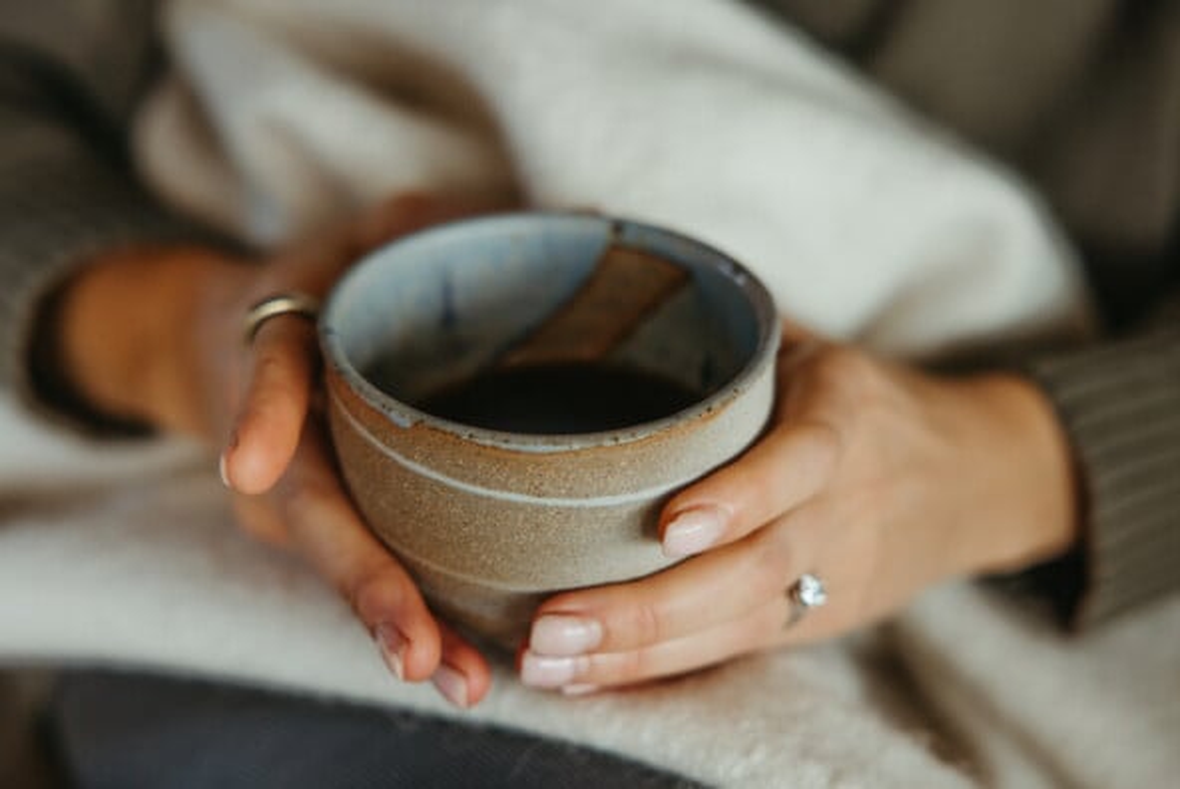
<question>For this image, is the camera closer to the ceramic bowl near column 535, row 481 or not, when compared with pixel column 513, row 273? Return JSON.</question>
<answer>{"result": true}</answer>
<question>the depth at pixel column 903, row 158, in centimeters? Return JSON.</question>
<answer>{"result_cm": 56.5}</answer>
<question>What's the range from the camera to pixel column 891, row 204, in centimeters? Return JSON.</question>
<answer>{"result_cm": 56.2}</answer>
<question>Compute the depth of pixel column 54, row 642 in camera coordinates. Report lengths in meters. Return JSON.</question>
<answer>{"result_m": 0.553}</answer>
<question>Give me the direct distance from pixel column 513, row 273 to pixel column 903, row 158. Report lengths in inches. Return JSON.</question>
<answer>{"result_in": 5.6}</answer>
